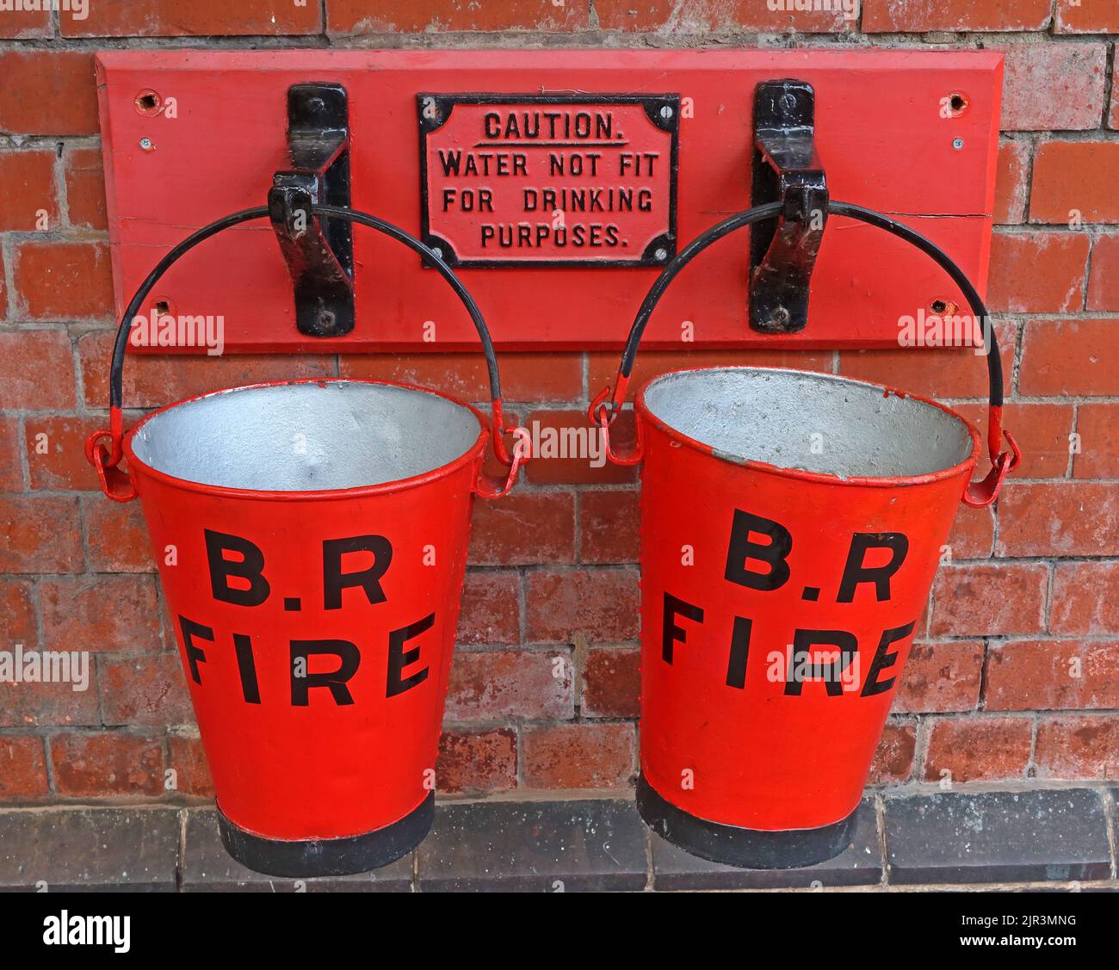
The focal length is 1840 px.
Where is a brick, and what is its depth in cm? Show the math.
Pixel: (183, 373)
Endpoints: (83, 375), (331, 370)
Size in pixels = √((331 - 83)² + (375 - 370)²) = 248 px
Actual size ≈ 22.1 cm
Distance = focal length · actual size / size in pixels = 1840 · 22.1 / 248 = 164.0 cm
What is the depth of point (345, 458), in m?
1.604
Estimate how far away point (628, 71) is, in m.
1.552
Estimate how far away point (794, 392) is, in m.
1.577
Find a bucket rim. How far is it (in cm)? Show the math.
Pixel: (309, 495)
Endpoints: (124, 454), (487, 441)
Size in pixels = √((487 - 124)² + (454 - 441)²) = 363 px
Actual size ≈ 27.4 cm
Distance = focal length · actual size / size in pixels = 1840 · 27.4 / 363 = 138.9 cm
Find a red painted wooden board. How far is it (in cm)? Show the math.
Pixel: (547, 299)
Endpoints: (111, 191), (991, 185)
Size in pixels = √((991 - 111)² + (191 - 185)²) = 880 px
Actual size ≈ 75.3 cm
Distance = focal length · actual size / size in pixels = 1840 · 75.3 / 880 = 157.4 cm
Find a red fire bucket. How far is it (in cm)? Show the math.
Pixel: (312, 588)
Endpoints: (267, 212), (329, 874)
Size in pixels = √((329 - 267)² + (874 - 212)²) = 665 px
Actual size ≈ 52.3 cm
Distance = focal length · actual size / size in pixels = 1840 · 52.3 / 665 = 144.7 cm
